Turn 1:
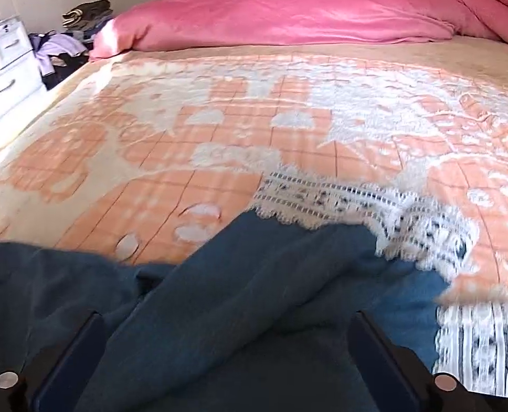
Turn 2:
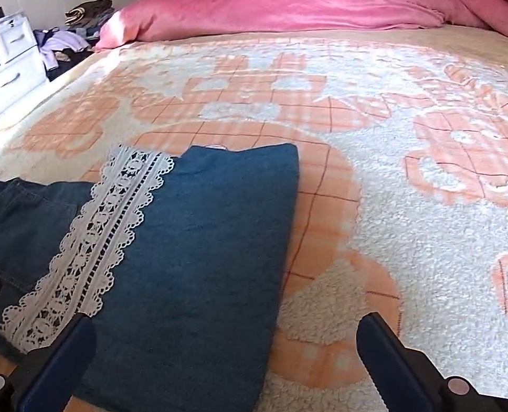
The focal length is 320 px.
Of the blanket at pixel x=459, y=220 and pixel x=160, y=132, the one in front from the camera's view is the blanket at pixel x=459, y=220.
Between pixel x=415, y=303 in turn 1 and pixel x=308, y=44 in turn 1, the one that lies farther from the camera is pixel x=308, y=44 in turn 1.
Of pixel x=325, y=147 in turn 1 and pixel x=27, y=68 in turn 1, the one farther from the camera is pixel x=27, y=68 in turn 1.
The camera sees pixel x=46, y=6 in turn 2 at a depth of 161.6 cm.
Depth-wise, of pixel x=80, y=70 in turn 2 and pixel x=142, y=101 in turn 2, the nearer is pixel x=142, y=101 in turn 2.
